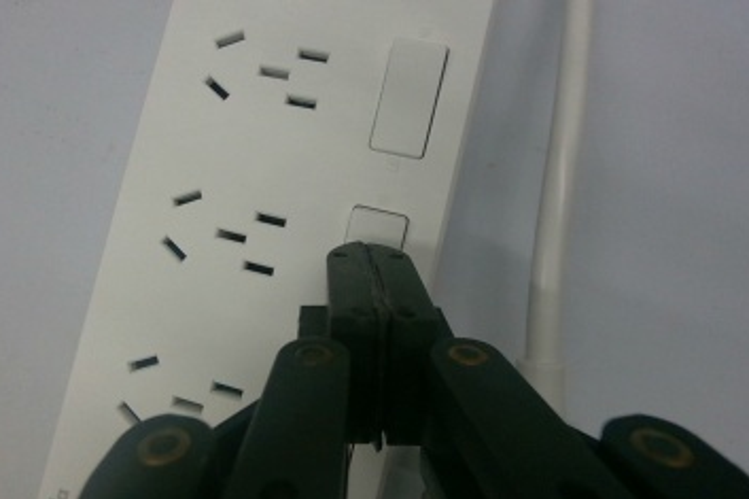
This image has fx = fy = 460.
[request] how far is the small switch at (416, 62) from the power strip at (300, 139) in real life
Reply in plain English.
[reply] Straight line: 3.5 cm.
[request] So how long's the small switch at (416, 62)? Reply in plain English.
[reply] Estimated 3.0 cm.
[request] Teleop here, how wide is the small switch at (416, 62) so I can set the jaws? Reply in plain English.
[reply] Probably around 1.3 cm.
